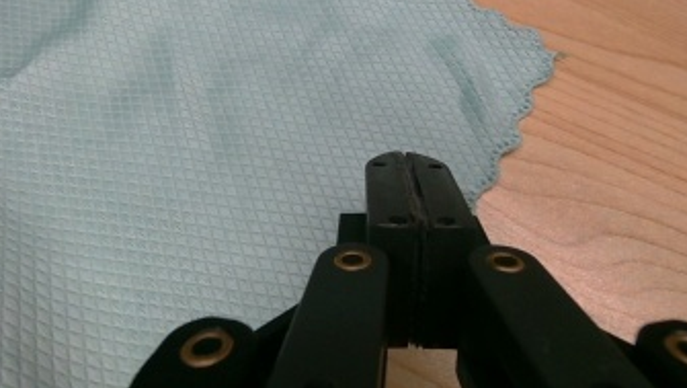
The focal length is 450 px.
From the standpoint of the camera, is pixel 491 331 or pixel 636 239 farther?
pixel 636 239

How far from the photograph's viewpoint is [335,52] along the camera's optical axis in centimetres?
14.0

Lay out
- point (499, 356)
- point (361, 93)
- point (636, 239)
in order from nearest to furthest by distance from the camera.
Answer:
point (499, 356)
point (636, 239)
point (361, 93)

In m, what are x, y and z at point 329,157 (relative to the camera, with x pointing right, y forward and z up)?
(-0.004, 0.126, 0.010)

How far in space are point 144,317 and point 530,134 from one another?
0.372 feet

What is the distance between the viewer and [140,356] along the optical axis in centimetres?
10.8

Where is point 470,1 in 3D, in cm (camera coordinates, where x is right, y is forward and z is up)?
(4.3, 14.6, 6.5)

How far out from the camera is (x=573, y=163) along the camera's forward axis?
12.2 centimetres

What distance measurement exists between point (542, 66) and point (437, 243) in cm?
8.9

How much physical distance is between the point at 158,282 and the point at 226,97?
0.056m

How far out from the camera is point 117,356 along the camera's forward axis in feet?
0.355

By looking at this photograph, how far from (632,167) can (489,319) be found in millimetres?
87

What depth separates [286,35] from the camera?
14.3cm

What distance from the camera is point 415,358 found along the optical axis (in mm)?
104

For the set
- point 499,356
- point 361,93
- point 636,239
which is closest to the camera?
point 499,356

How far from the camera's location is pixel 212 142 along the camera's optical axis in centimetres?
12.9

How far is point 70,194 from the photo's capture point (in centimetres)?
12.6

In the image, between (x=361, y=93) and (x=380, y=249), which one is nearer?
(x=380, y=249)

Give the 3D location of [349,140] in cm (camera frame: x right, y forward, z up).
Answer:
(0.2, 12.8, 1.5)

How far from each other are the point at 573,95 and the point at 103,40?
15.0 cm

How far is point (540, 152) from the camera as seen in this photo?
0.404 ft
